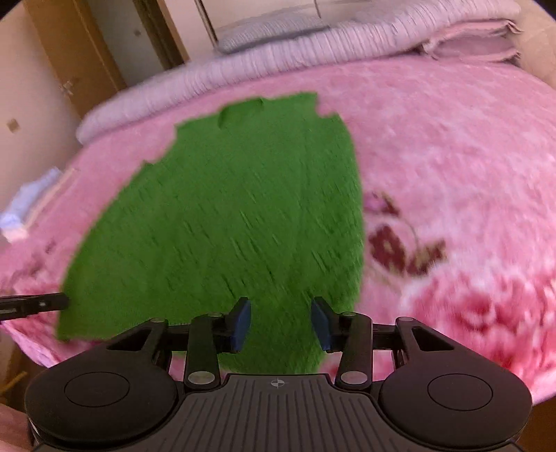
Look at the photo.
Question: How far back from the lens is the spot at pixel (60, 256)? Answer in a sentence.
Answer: The spot at pixel (60, 256) has a depth from the camera of 37.4 centimeters.

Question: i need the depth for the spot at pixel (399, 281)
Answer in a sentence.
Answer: The camera's distance to the spot at pixel (399, 281) comes out to 17.3 centimeters.

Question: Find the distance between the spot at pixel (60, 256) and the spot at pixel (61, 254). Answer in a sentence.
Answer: The estimated distance from the spot at pixel (61, 254) to the spot at pixel (60, 256) is 0.4 centimeters.

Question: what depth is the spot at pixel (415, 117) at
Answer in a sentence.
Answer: The distance from the camera to the spot at pixel (415, 117) is 33.4 centimeters.

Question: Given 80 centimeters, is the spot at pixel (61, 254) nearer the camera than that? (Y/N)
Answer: Y

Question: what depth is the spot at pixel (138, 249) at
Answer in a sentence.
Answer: The spot at pixel (138, 249) has a depth from the camera of 26.6 centimeters.

